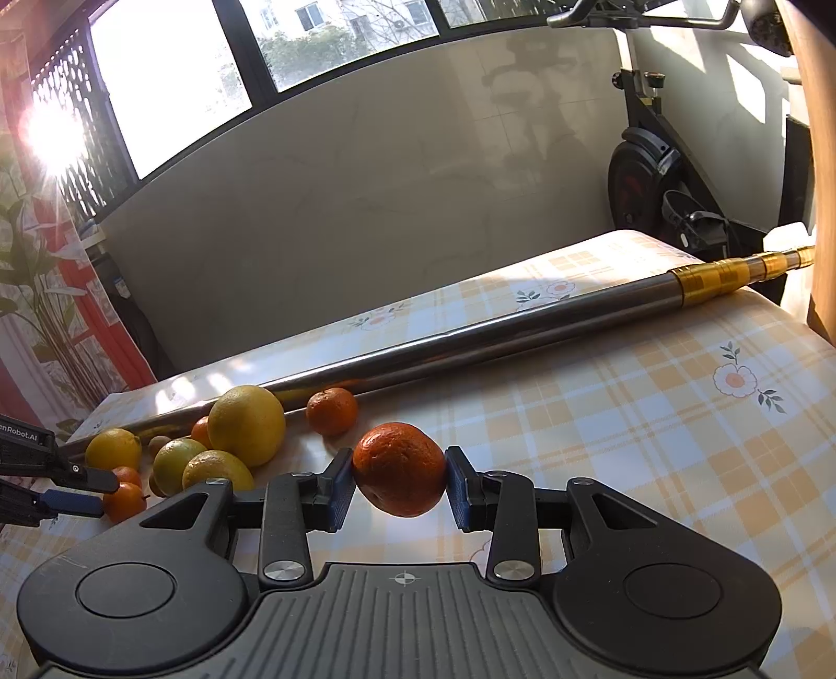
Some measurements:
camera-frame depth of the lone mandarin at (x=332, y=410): 0.255 metres.
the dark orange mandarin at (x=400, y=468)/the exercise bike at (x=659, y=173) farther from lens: The exercise bike.
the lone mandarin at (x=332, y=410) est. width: 0.036 metres.
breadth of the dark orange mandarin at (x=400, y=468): 0.034 metres.
